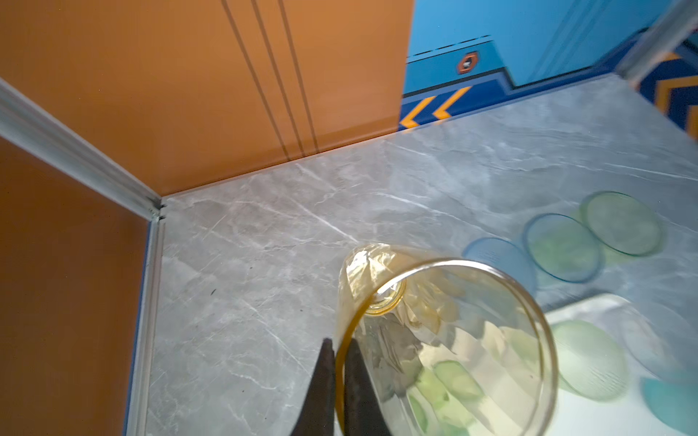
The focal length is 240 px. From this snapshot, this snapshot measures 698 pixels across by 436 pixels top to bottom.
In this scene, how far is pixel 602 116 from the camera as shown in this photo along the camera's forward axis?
540mm

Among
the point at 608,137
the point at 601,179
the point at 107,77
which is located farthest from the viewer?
the point at 608,137

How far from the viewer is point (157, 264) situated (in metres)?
0.498

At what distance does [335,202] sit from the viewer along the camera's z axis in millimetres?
515

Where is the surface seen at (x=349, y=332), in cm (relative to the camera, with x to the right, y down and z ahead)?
(0.3, 4.0, 8.8)

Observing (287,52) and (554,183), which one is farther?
(554,183)

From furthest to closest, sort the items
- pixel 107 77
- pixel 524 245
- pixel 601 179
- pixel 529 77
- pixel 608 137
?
pixel 529 77 > pixel 608 137 > pixel 601 179 > pixel 107 77 > pixel 524 245

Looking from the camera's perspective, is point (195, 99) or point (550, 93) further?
point (550, 93)

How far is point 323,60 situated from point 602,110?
62.8 cm

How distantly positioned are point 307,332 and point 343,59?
1.459 ft

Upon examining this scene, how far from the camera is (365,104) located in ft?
1.710

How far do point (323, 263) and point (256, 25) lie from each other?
371mm

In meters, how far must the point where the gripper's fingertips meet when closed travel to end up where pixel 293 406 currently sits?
0.361

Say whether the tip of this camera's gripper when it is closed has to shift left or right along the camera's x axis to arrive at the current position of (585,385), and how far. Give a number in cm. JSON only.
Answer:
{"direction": "right", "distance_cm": 27.0}

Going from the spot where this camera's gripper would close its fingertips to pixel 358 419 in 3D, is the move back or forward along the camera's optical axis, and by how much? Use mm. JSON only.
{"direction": "back", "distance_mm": 35}

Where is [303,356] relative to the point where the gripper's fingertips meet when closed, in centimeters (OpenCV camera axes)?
(-5.9, 16.7, 30.4)

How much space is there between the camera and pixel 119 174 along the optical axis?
0.498 metres

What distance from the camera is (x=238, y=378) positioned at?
1.294 ft

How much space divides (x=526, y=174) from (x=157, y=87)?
690mm

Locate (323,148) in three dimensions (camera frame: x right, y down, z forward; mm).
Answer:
(-41, -149, 595)

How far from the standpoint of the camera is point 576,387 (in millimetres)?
268

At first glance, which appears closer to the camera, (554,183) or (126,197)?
(554,183)

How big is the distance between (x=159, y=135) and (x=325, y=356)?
0.538 m

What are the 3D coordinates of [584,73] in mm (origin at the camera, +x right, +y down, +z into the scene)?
(595, -320, 597)

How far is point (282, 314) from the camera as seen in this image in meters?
0.430

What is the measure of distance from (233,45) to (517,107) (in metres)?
0.613

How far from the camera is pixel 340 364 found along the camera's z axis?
0.268 feet
